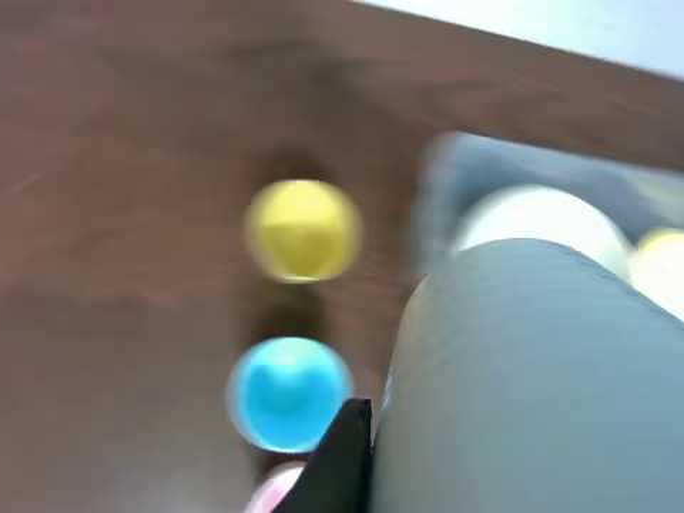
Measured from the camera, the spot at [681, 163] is 21.6 inches away.
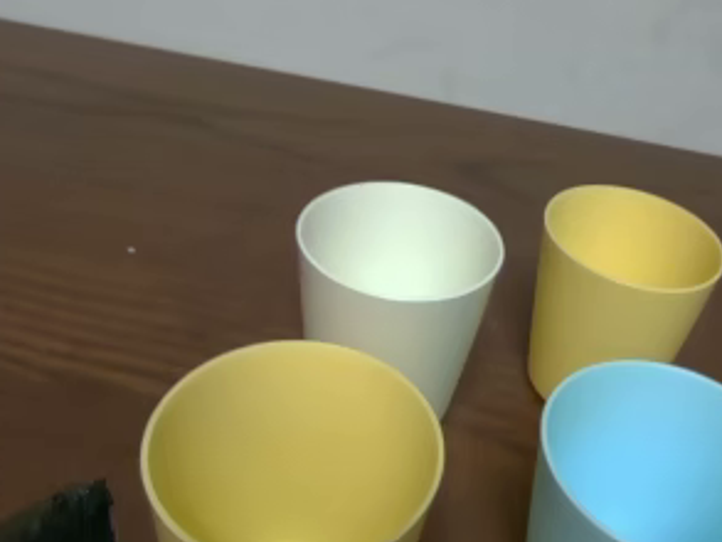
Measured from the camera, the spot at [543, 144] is 22.1 inches away.
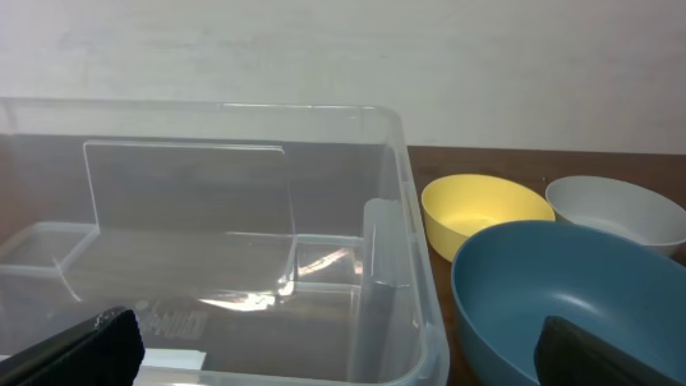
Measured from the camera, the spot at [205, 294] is 13.3 inches away.
